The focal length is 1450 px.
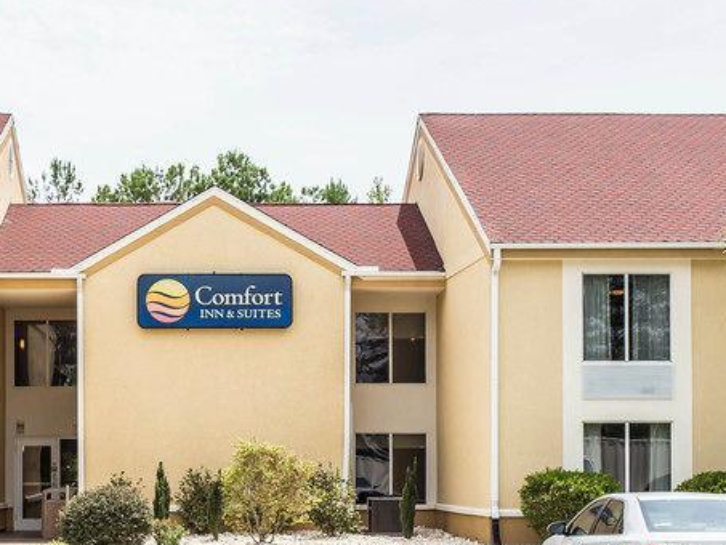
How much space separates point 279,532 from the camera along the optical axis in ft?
88.0

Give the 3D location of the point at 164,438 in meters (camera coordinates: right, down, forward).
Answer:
(-3.83, 3.21, 27.78)

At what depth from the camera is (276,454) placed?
2573 centimetres

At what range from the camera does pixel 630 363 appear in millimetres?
26455

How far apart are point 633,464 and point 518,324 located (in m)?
3.25

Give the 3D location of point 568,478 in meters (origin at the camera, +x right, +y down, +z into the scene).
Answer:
(3.45, 3.49, 24.90)

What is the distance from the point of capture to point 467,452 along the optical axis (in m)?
27.7

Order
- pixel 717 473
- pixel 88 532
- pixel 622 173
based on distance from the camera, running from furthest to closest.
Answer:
pixel 622 173 > pixel 717 473 > pixel 88 532

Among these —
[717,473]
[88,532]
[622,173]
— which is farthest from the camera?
[622,173]

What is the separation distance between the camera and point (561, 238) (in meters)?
26.4

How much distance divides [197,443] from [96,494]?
659 cm

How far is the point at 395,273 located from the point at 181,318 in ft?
14.5

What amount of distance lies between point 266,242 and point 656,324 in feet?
24.7

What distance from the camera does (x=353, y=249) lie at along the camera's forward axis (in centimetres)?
3062

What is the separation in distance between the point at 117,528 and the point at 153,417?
701 cm

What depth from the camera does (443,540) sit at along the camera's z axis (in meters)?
26.8

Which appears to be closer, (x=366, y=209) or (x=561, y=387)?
(x=561, y=387)

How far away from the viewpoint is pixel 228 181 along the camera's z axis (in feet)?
213

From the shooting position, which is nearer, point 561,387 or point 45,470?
point 561,387

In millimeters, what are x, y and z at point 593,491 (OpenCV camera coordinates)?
(3855, 3681, 24762)

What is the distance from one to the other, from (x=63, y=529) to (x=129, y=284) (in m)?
7.99

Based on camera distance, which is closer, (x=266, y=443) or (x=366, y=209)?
(x=266, y=443)

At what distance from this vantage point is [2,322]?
1218 inches
